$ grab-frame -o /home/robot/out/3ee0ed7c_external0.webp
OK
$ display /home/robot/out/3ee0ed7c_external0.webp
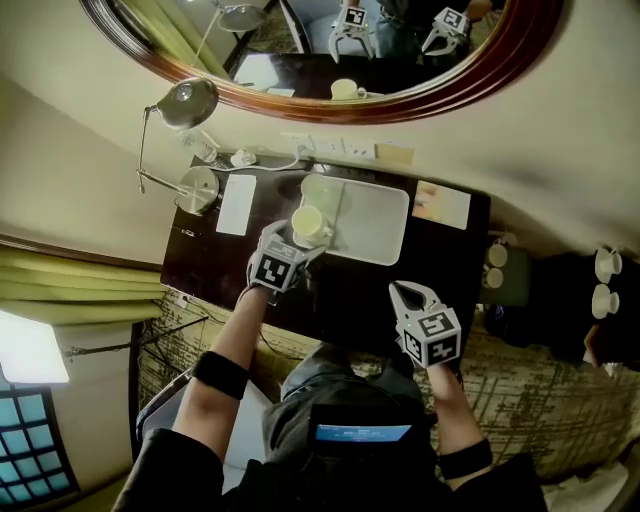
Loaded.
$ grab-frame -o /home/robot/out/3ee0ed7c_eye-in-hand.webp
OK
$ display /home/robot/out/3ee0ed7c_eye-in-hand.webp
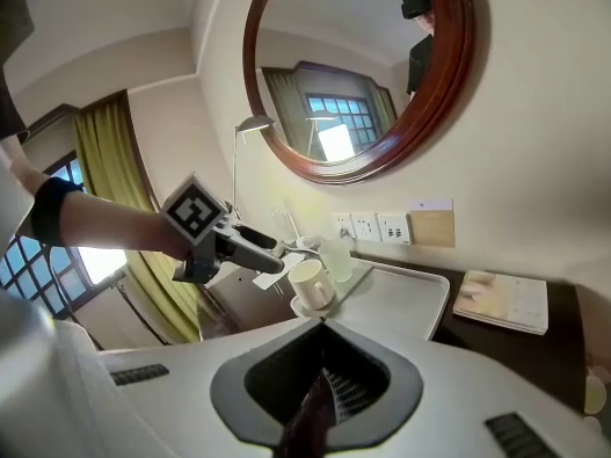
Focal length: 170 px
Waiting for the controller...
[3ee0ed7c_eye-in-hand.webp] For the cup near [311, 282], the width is 8.0cm.
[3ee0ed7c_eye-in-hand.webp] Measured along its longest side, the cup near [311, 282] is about 11.9cm.
